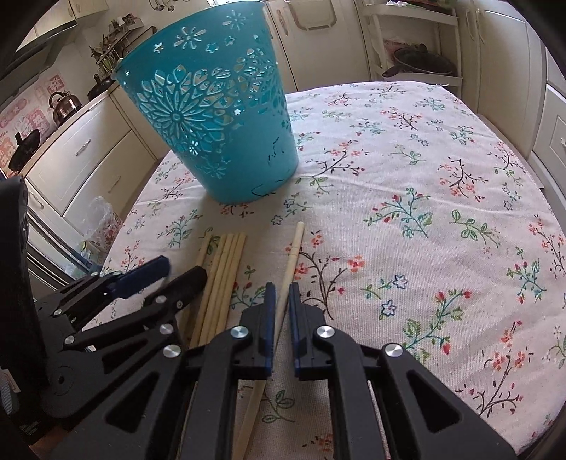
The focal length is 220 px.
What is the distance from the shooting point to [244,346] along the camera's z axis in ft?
0.24

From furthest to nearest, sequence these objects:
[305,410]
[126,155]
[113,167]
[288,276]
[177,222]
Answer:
[126,155], [113,167], [177,222], [288,276], [305,410]

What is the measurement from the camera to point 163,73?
86 millimetres

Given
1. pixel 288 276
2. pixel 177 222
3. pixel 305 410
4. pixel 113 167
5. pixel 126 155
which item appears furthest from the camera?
pixel 126 155

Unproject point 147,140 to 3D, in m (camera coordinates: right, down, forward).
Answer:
(-0.949, -0.675, 1.200)

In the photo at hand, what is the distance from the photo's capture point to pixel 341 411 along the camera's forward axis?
4.3 cm

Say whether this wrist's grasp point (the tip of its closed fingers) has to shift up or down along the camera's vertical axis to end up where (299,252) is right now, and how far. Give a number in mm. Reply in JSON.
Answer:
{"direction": "up", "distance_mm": 26}

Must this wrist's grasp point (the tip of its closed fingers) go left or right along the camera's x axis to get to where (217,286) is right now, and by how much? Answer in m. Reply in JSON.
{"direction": "left", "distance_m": 0.047}

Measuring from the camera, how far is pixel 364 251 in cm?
13.1

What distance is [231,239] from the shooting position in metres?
0.17

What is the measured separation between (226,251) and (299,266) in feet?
0.20

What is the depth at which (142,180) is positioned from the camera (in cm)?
124.9

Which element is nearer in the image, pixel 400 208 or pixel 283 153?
pixel 400 208

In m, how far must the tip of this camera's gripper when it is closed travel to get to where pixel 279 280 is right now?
0.01

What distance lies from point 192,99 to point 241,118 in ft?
0.12

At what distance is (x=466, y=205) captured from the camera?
0.401 feet

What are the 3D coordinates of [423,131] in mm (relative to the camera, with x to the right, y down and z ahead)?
(157, -117, 184)

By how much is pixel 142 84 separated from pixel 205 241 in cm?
13.6

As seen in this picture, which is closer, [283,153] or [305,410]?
[305,410]

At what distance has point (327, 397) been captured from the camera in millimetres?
87

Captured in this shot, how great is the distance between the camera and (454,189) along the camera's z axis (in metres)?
0.13

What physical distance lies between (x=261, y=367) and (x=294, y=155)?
17.7cm

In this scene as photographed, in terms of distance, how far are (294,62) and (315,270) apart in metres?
1.05

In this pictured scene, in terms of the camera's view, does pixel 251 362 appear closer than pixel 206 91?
Yes

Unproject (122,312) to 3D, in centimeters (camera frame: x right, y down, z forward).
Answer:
(-15.6, 7.3, 15.8)

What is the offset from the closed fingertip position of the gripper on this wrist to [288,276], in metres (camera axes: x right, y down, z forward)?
(0.002, -0.012, 0.008)

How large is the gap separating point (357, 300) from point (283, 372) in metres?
0.06
